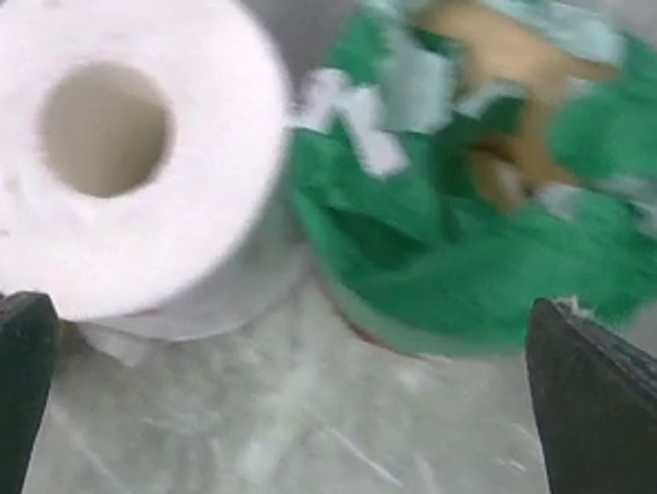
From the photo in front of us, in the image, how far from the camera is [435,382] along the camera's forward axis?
13.47 inches

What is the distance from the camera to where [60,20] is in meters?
0.252

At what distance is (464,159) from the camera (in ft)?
0.805

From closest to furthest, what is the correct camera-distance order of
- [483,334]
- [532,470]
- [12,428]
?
[12,428], [483,334], [532,470]

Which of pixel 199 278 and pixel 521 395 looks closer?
pixel 199 278

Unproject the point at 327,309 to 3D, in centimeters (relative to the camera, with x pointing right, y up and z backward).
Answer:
(0.0, -2.5, -34.9)

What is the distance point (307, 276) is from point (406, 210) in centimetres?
12.1

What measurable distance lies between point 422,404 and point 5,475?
0.761 ft

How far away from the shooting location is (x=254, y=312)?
342mm

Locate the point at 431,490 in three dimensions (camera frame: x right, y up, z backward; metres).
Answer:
(0.040, -0.094, -0.336)

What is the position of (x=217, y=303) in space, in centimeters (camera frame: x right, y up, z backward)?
(-3.7, -1.9, -28.9)

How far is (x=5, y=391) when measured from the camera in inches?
4.96

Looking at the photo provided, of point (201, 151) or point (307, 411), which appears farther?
point (307, 411)

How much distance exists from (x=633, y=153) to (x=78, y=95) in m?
0.158

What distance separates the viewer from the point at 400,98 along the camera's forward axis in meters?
0.232

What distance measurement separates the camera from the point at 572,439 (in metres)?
0.128

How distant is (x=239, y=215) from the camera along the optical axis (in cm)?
23.9

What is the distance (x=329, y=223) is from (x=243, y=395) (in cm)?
13.2

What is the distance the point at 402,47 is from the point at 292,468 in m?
0.182

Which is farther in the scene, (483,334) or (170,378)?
(170,378)

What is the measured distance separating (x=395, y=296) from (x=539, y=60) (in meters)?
0.075

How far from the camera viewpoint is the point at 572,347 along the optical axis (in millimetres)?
130

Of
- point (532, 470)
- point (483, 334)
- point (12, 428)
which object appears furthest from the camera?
point (532, 470)
